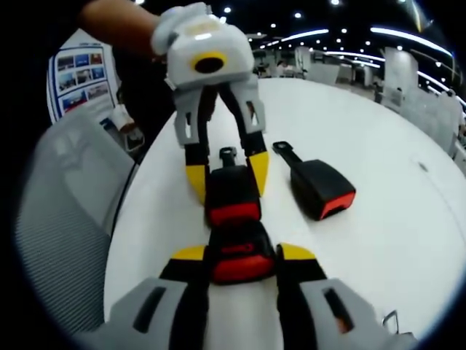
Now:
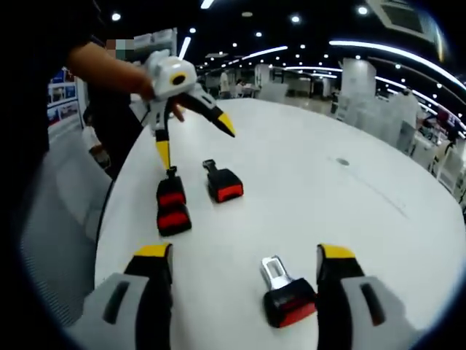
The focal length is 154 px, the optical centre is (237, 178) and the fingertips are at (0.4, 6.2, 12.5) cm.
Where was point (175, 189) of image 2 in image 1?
[244, 196]
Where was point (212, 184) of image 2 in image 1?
[308, 186]
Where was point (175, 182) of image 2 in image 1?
[242, 182]
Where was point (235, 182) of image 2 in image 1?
[347, 188]
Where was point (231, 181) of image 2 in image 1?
[338, 185]
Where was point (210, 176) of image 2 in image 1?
[299, 171]
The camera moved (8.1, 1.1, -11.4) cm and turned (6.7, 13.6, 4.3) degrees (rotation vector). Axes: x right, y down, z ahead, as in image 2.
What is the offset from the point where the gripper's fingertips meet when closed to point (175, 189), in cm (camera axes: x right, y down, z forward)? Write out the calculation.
Same point in image 1: (244, 196)
Lens distortion: too large to triangulate
Estimated depth ≈ 24.6 cm
Right of the camera ≈ -10.5 cm
Down from the camera ≈ 1.8 cm
Offset = (right, down, depth) - fingertips = (-10.5, 1.8, 24.6) - (0.4, 6.2, 12.5) = (-10.9, -4.4, 12.1) cm
Would closing now pinch that exact spot? no
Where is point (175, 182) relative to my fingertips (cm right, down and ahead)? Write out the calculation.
Same point in image 1: (242, 182)
Lens distortion: too large to triangulate
Estimated depth ≈ 26.7 cm
Right of the camera ≈ -11.4 cm
Down from the camera ≈ 0.7 cm
Offset = (right, down, depth) - fingertips = (-11.4, 0.7, 26.7) - (0.4, 6.2, 12.5) = (-11.8, -5.5, 14.2) cm
Would closing now pinch that exact spot? no
